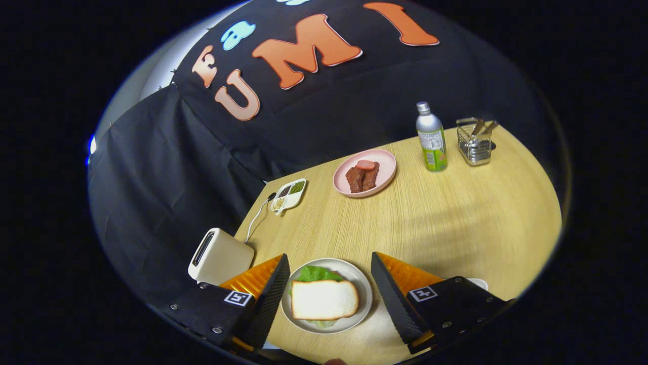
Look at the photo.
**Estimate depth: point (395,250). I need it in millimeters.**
267 millimeters

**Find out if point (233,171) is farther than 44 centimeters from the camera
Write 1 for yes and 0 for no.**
1

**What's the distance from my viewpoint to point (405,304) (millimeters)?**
60 millimeters

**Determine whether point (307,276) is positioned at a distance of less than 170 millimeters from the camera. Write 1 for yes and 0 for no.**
0

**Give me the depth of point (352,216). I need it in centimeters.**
39.2 centimeters

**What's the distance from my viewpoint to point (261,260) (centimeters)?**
42.4 centimeters

